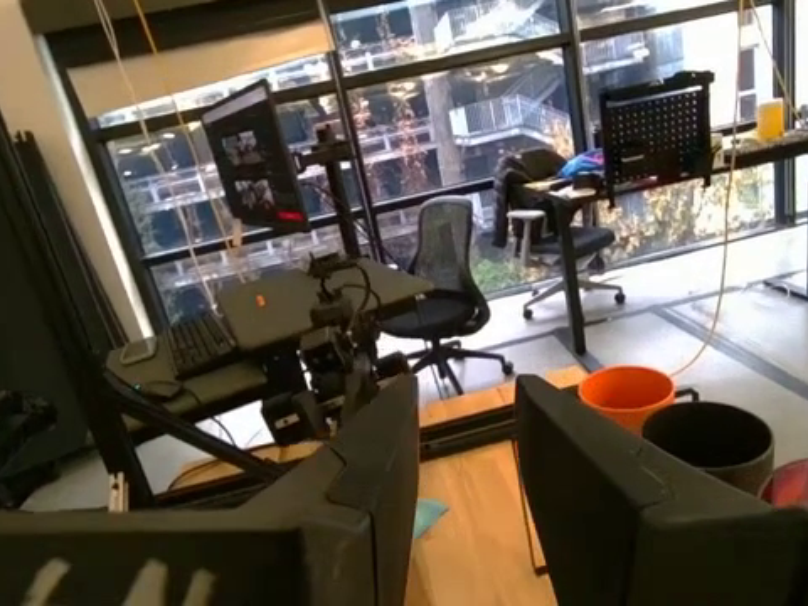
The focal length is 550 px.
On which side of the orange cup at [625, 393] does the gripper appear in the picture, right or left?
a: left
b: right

a: left

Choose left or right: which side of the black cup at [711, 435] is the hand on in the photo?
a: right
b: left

b: left

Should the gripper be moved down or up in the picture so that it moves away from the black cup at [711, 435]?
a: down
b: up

b: up

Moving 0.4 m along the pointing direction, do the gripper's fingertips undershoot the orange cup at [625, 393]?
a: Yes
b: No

b: No

